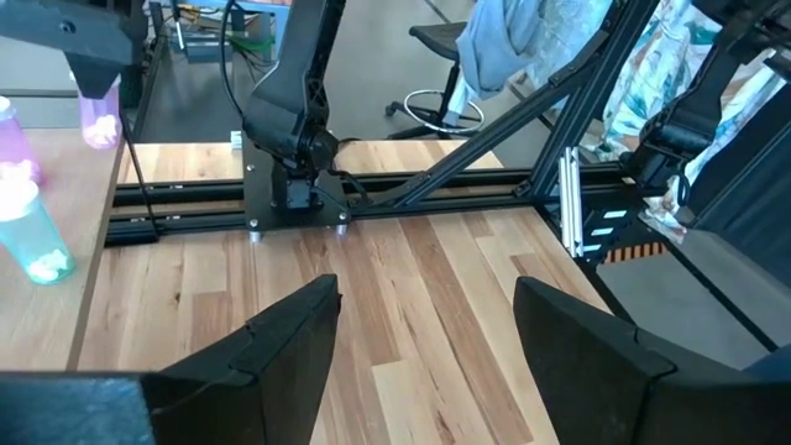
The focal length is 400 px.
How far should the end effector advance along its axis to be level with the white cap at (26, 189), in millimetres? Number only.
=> 107
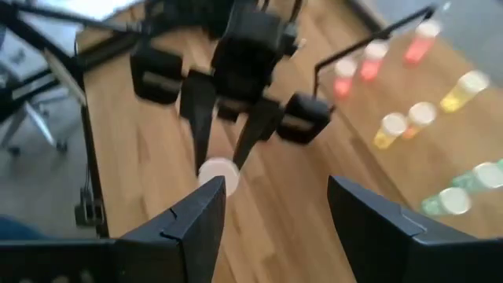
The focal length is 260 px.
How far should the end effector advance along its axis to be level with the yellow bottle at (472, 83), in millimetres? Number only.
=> 208
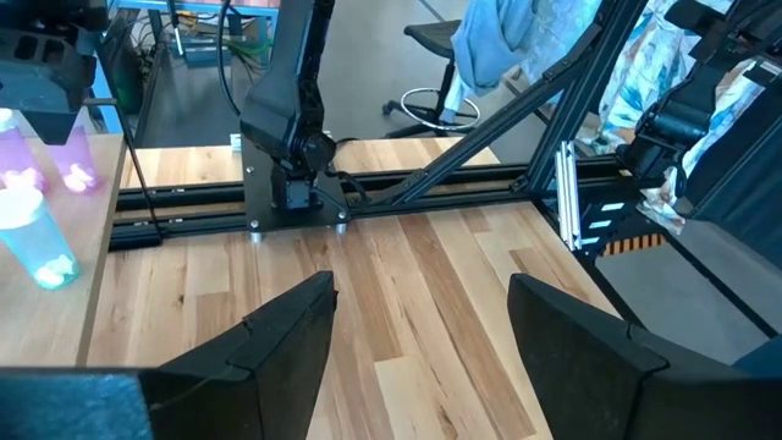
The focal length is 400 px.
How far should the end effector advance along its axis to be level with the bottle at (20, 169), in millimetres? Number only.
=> 182
